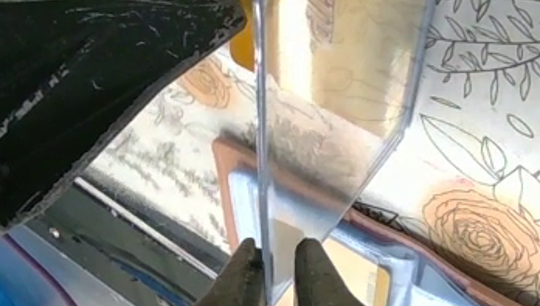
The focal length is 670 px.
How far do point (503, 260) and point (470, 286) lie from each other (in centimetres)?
1.4

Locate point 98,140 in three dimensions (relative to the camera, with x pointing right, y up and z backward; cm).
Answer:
(-4.1, 0.3, -16.2)

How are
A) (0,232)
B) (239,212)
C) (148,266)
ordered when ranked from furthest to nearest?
(148,266), (239,212), (0,232)

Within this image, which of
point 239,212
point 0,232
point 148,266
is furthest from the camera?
point 148,266

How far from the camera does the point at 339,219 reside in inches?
8.47

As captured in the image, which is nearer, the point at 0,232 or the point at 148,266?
the point at 0,232

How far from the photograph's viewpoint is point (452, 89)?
0.524 feet

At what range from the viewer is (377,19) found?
154 mm

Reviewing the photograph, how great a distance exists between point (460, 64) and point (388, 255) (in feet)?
0.250

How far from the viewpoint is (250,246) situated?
13.4 cm

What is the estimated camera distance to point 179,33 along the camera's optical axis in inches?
6.32

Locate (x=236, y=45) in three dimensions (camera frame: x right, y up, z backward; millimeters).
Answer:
(-9, 30, -191)

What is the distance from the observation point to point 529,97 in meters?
0.147

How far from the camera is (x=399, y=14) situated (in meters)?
0.151

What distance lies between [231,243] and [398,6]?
158 mm

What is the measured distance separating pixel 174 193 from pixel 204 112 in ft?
0.249

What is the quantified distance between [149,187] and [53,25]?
18.5cm

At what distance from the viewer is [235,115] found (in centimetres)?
22.9

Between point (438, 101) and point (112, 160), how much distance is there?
0.661ft

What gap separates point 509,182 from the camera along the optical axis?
16.8 centimetres

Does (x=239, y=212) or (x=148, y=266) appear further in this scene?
(x=148, y=266)

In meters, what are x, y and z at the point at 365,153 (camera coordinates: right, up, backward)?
(0.028, 0.000, -0.194)
